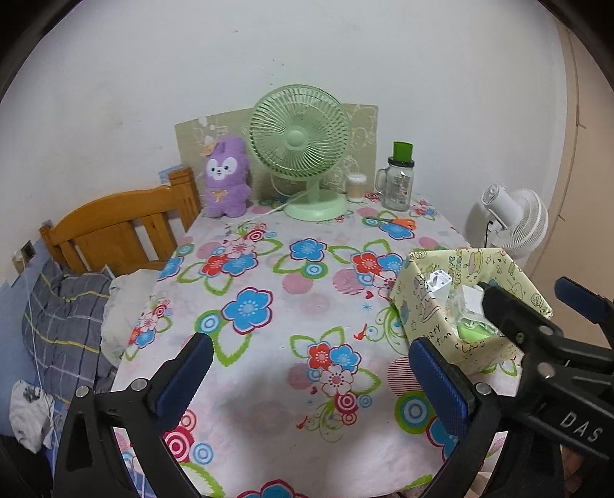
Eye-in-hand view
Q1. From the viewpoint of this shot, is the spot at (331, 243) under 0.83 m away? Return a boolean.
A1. true

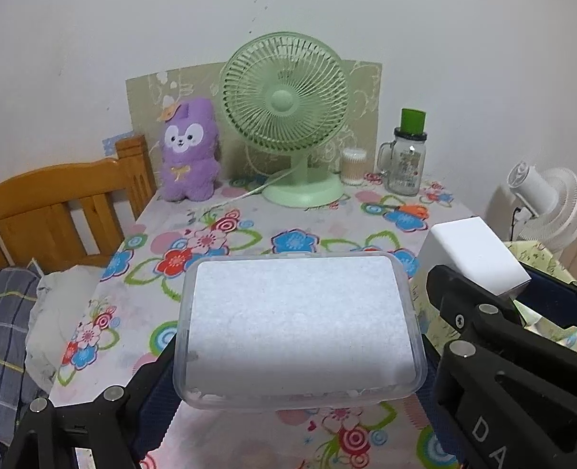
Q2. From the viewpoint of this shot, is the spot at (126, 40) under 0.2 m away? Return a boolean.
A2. false

